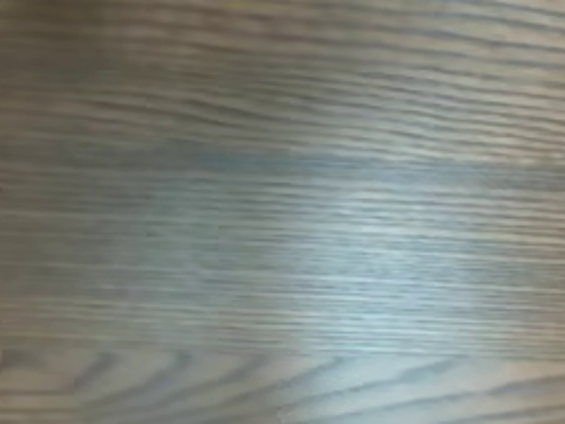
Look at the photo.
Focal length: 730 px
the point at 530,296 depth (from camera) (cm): 28.6
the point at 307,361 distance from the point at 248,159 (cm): 9.4
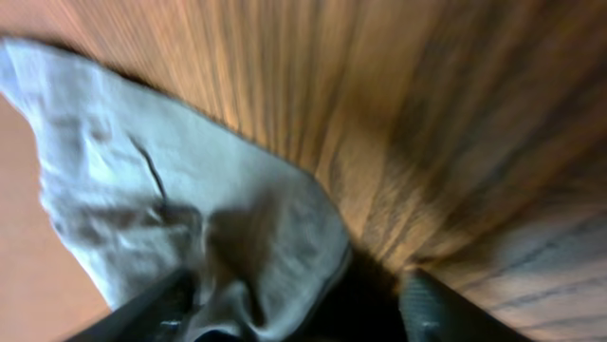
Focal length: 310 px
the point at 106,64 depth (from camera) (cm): 11.8
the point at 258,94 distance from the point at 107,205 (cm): 10.6
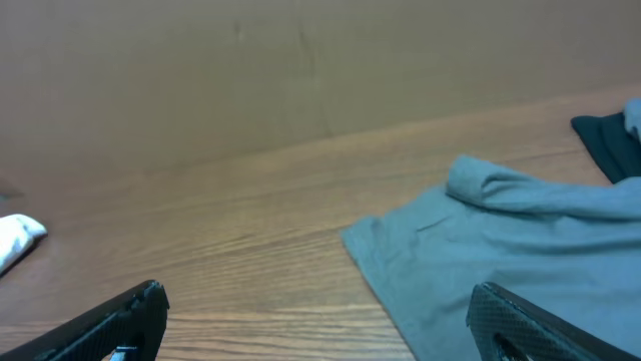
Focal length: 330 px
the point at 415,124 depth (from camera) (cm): 58.6
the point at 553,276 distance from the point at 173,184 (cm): 62.3
